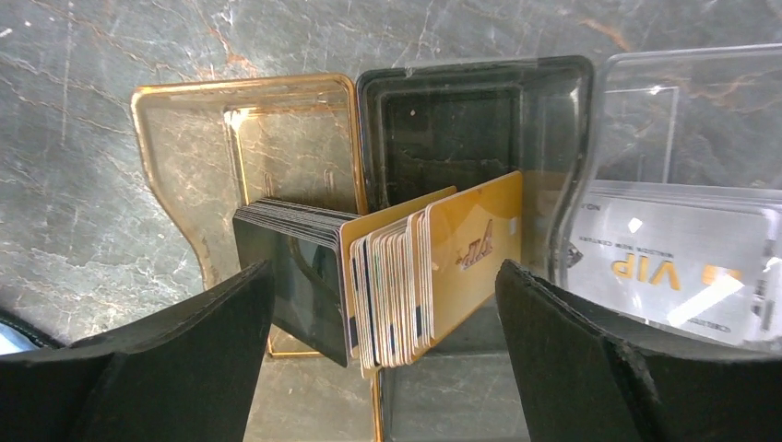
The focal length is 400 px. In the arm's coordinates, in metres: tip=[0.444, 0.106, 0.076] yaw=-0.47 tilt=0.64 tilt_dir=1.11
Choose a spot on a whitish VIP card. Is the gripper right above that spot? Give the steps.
Whitish VIP card: at (663, 258)
Going straight down, the gripper lands at: (384, 267)
Error right in the image ≈ 0.113 m
Error up in the image ≈ -0.001 m
Image right, in the arm's axes = (cos(yaw), sin(yaw)) = (cos(-0.47), sin(-0.47)) = (0.892, -0.453)
Image up, in the arm's axes = (-sin(yaw), cos(yaw)) = (0.453, 0.892)
Move = error right × image right + error up × image up = 0.113 × (0.892, -0.453) + (-0.001) × (0.453, 0.892) = (0.100, -0.052) m
New position = tip + move = (0.444, 0.106) + (0.100, -0.052) = (0.544, 0.054) m
Distance to move = √(0.100² + (-0.052)²) = 0.113 m
Lined up (within 0.02 m)? 0.113 ≥ 0.02, so no
